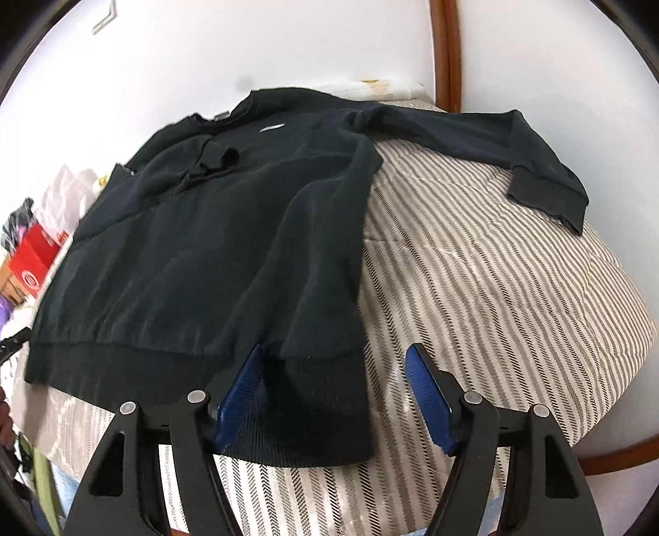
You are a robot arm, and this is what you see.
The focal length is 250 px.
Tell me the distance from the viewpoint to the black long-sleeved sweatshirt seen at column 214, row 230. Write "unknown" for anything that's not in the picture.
Looks like 0.187 m.

